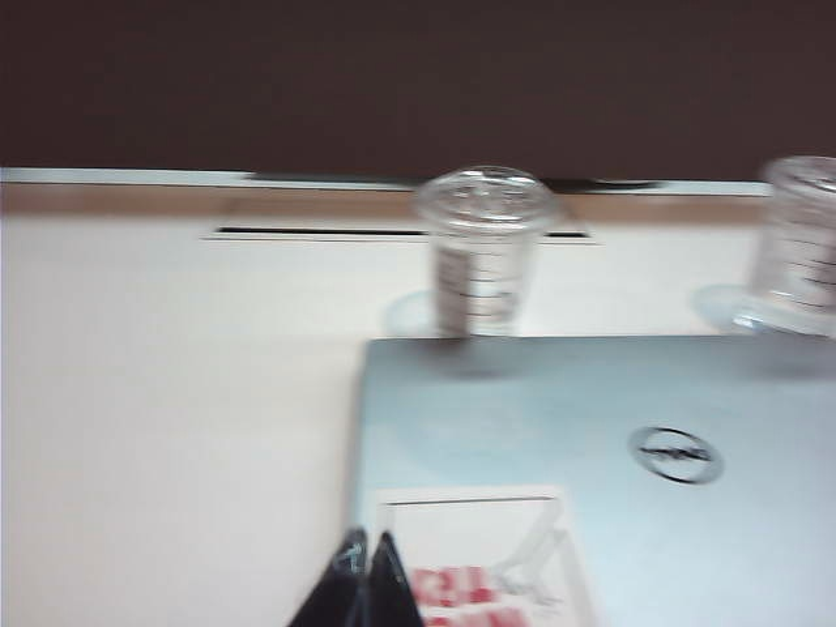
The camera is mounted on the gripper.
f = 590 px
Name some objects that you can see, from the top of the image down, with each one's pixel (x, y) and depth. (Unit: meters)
- clear plastic cup: [486, 222], 0.357 m
- clear plastic cup: [792, 286], 0.413 m

